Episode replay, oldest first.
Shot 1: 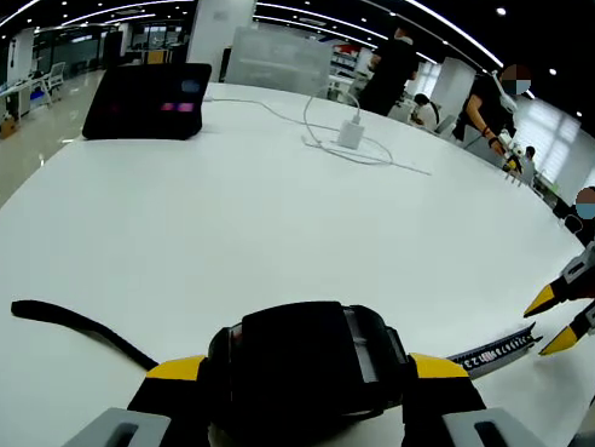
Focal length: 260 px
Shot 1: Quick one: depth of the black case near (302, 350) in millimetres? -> It's 72 mm away.
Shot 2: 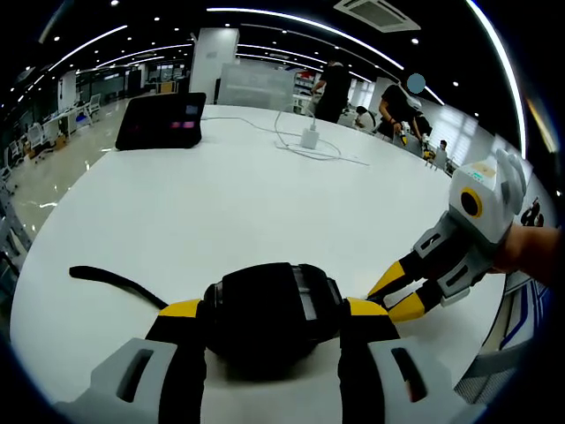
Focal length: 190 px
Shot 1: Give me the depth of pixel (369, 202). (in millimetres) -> Looks like 334 mm.
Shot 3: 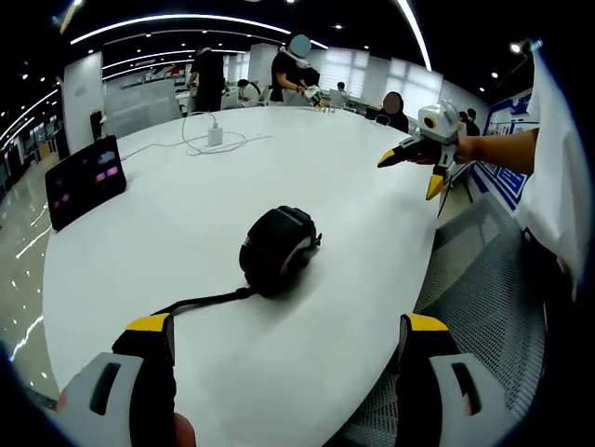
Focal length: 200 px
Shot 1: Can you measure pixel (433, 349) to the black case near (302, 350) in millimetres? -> They're about 160 mm apart.
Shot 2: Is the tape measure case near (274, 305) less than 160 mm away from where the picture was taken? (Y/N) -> Y
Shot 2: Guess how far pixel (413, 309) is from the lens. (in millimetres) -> Maybe 116 mm.
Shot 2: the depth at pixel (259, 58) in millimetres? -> Maybe 4622 mm.
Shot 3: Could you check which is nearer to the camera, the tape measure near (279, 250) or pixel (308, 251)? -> The tape measure near (279, 250) is closer.
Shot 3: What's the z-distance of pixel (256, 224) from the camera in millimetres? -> I'd say 176 mm.
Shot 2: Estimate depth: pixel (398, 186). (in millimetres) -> About 454 mm from the camera.
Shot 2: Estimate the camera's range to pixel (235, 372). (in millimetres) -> Estimated at 103 mm.
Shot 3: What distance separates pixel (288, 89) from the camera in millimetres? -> I'd estimate 1347 mm.
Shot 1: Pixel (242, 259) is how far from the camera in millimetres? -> Close to 206 mm.
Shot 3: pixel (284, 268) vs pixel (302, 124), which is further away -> The more distant is pixel (302, 124).
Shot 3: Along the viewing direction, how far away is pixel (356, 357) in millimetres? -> I'd say 164 mm.
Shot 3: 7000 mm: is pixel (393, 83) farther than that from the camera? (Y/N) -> N
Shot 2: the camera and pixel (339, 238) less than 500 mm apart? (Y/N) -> Y
